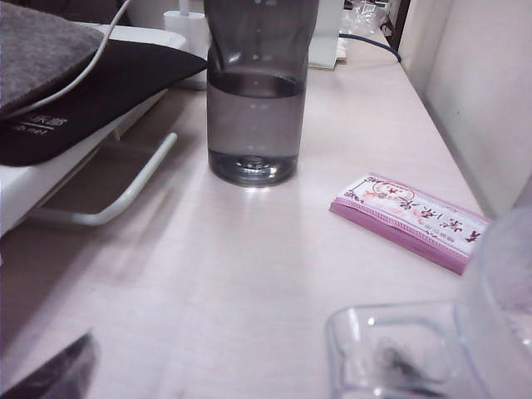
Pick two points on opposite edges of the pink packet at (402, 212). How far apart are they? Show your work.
True span: about 8.7 cm
Opposite edges: (349, 186), (472, 246)
Span in pixels = sqrt((472 - 349)^2 + (246 - 186)^2) = 137 px
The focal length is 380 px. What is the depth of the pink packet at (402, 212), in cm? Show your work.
Depth = focal length * true span / span in pixels = 380 * 8.7 / 137 = 24.1 cm
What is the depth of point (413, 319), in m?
0.188
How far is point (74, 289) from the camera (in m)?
0.187
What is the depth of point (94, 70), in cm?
26.3
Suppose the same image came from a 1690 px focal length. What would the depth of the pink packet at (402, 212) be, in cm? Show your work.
Depth = focal length * true span / span in pixels = 1690 * 8.7 / 137 = 107.3 cm
